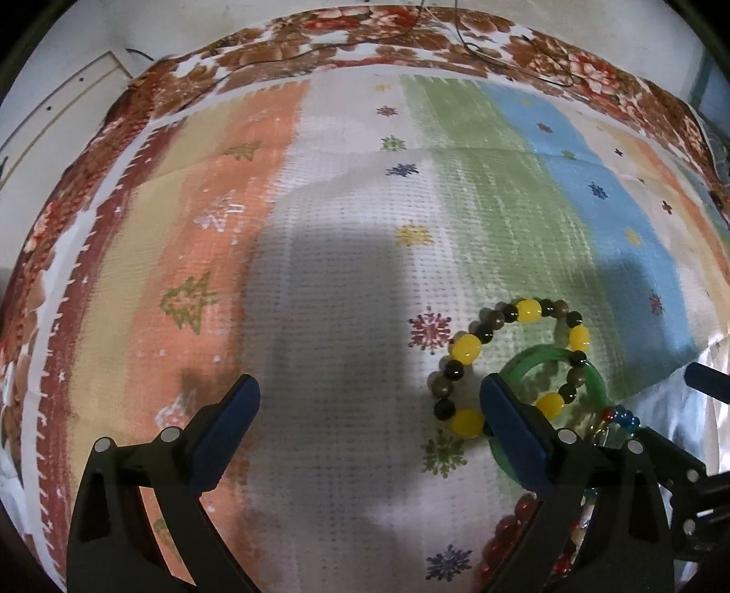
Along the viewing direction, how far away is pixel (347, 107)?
23.8 cm
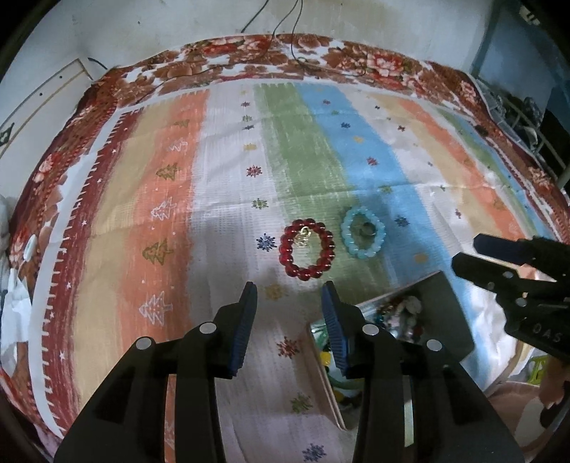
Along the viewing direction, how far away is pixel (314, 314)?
21.0 cm
